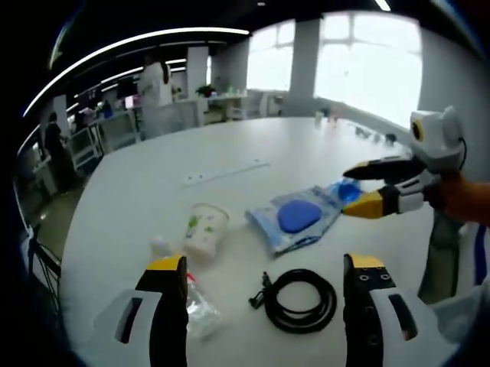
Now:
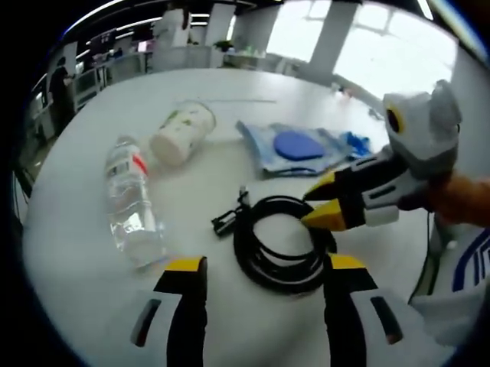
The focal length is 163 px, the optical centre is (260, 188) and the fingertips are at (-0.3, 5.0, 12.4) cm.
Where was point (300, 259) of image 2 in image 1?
[312, 311]
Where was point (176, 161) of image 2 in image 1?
[209, 261]
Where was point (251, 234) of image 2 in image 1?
[276, 303]
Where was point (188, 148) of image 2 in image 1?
[215, 248]
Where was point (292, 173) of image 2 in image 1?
[297, 246]
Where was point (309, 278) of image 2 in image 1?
[321, 319]
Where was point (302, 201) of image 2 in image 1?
[308, 270]
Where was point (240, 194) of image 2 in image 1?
[263, 279]
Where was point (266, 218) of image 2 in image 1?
[284, 288]
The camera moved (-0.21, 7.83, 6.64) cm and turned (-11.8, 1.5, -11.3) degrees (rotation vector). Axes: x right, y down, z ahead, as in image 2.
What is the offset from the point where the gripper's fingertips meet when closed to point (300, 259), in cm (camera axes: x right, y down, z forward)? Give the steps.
Match in image 1: (312, 311)
Lens distortion: too large to triangulate
Depth ≈ 14.3 cm
Right of the camera ≈ 3.8 cm
Down from the camera ≈ 6.8 cm
From the fingertips = (right, down, depth) − fingertips = (3.8, 6.8, 14.3) − (-0.3, 5.0, 12.4) = (4.1, 1.8, 1.9) cm
Between the fingers? no
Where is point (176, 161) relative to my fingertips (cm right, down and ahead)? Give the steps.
Match in image 1: (209, 261)
Lens distortion: too large to triangulate
Depth ≈ 18.2 cm
Right of the camera ≈ -10.5 cm
Down from the camera ≈ -3.4 cm
From the fingertips = (right, down, depth) − fingertips = (-10.5, -3.4, 18.2) − (-0.3, 5.0, 12.4) = (-10.2, -8.4, 5.8) cm
Between the fingers? no
